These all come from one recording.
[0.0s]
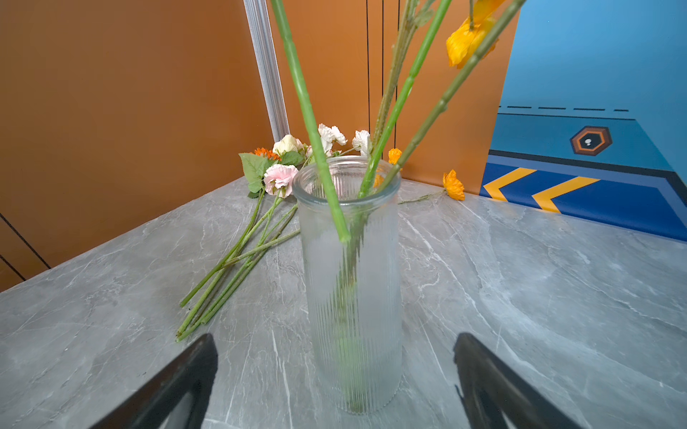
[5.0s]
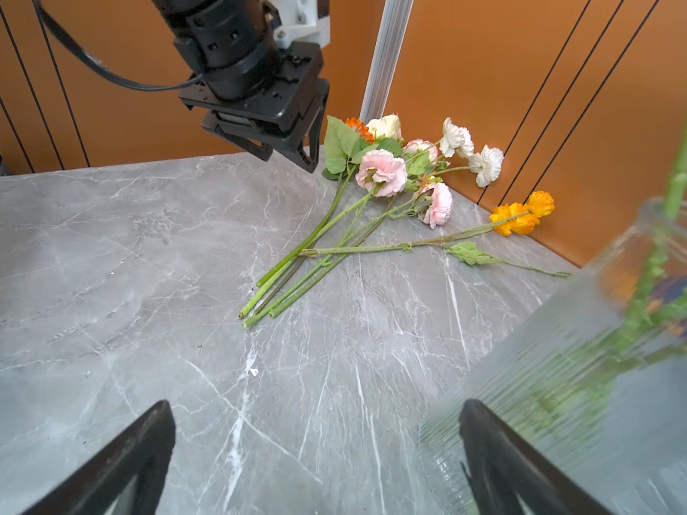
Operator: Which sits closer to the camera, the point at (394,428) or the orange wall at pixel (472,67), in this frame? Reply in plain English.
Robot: Comparing the point at (394,428) and the orange wall at pixel (472,67), the smaller distance from the camera belongs to the point at (394,428).
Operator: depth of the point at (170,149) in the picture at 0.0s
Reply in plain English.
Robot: From where the picture was taken, the point at (170,149) in the picture at 0.0s is about 600 millimeters away.
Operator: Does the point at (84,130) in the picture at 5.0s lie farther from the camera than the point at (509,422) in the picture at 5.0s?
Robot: Yes.
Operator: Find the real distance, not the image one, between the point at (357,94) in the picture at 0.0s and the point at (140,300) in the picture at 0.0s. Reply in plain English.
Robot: The segment joining the point at (357,94) in the picture at 0.0s and the point at (140,300) in the picture at 0.0s has a length of 581 millimeters.
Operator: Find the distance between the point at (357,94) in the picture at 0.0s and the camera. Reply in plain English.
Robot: The camera is separated from the point at (357,94) in the picture at 0.0s by 609 millimeters.
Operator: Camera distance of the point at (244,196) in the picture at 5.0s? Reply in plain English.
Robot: The distance from the camera to the point at (244,196) in the picture at 5.0s is 433 millimeters.
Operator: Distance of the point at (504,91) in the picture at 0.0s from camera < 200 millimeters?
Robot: No.
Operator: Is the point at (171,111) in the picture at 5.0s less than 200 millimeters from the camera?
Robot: No.
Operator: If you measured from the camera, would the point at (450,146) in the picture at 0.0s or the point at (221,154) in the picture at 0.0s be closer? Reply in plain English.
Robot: Of the point at (450,146) in the picture at 0.0s and the point at (221,154) in the picture at 0.0s, the shallower in depth is the point at (450,146) in the picture at 0.0s.
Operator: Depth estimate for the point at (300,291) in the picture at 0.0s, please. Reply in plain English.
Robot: Measured from the camera, the point at (300,291) in the picture at 0.0s is 337 millimeters away.
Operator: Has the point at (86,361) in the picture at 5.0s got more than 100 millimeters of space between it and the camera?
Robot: Yes.
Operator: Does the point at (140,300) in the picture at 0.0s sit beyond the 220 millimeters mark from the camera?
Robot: Yes.
